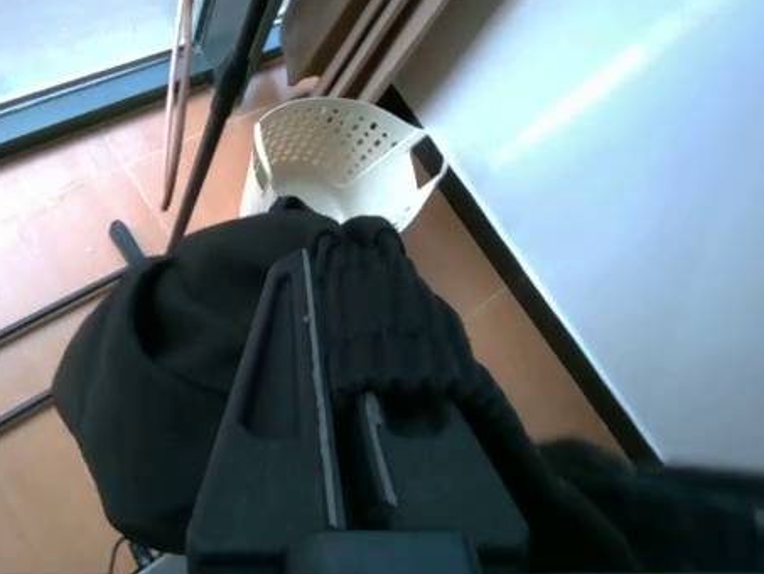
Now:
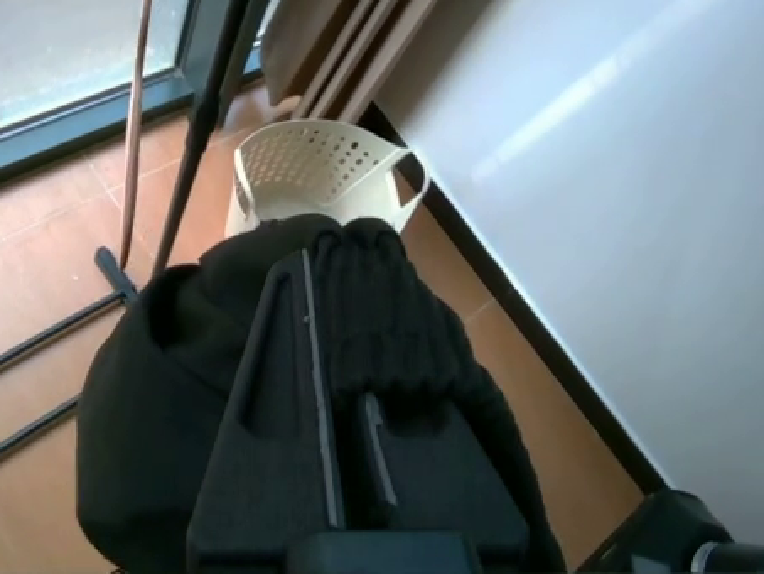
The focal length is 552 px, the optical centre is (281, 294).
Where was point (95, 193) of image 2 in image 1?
[111, 166]
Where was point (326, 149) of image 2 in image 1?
[344, 129]
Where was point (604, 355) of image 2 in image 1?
[615, 346]
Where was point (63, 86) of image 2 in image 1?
[81, 58]
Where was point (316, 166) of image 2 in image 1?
[332, 146]
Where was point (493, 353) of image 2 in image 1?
[504, 342]
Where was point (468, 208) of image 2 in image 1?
[483, 195]
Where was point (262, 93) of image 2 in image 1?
[280, 72]
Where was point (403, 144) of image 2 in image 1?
[421, 126]
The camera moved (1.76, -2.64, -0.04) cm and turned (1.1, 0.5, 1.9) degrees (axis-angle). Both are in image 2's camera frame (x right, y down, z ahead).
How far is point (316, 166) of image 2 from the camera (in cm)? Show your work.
Same point in image 1: (332, 146)
Lens distortion: small
Without the rotation = (332, 146) rotated by (-1.1, -0.5, -1.9) degrees = (322, 156)
Parallax in y = 156 - 166 = -10 px
Pixels from centre = 156 - 294 = -138 px
Depth = (focal length · move down - pixels from centre · move ahead) / parallax = (552 · (-2.64) - (-138) · (-0.04)) / (-10) = (-1457.28 - 5.52) / (-10) = -1462.8 / (-10) = 146.3 cm
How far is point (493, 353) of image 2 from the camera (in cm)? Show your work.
Same point in image 1: (504, 342)
Lens distortion: small
Without the rotation = (504, 342) rotated by (-1.1, -0.5, -1.9) degrees = (500, 345)
Parallax in y = 345 - 353 = -8 px, too small to triangulate
Estimated depth ≈ 159.8 cm
